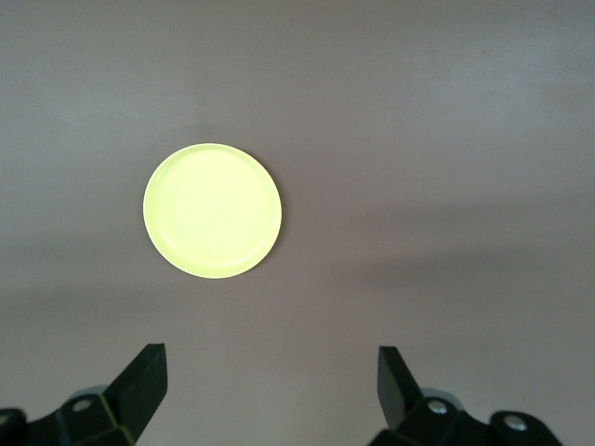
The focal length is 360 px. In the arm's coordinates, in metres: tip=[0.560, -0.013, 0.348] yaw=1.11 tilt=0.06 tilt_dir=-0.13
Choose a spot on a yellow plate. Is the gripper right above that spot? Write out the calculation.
Yellow plate: at (213, 211)
Spot straight below the gripper: (284, 222)
Gap right in the image ≈ -0.098 m
Gap up in the image ≈ 0.018 m
Image right, in the arm's axes = (cos(yaw), sin(yaw)) = (cos(1.11), sin(1.11)) = (0.445, 0.896)
Image up, in the arm's axes = (-sin(yaw), cos(yaw)) = (-0.896, 0.445)
Move = gap right × image right + gap up × image up = -0.098 × (0.445, 0.896) + 0.018 × (-0.896, 0.445) = (-0.060, -0.080) m
Goal = tip + move = (0.560, -0.013) + (-0.060, -0.080) = (0.500, -0.093) m
Distance to move = √((-0.060)² + (-0.080)²) = 0.100 m
Lined up (within 0.02 m)? 0.100 ≥ 0.02, so no
